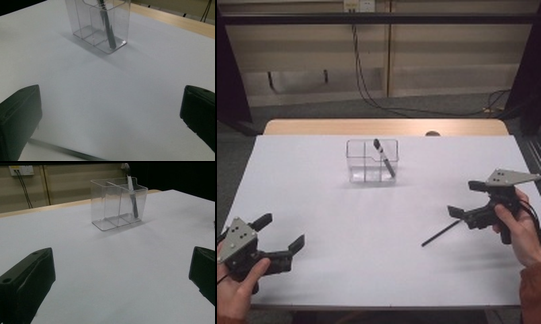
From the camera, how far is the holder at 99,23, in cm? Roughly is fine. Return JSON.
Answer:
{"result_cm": 25}
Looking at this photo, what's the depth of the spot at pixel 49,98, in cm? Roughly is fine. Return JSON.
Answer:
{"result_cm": 22}
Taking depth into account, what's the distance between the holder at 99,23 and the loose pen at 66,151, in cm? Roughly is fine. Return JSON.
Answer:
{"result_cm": 20}
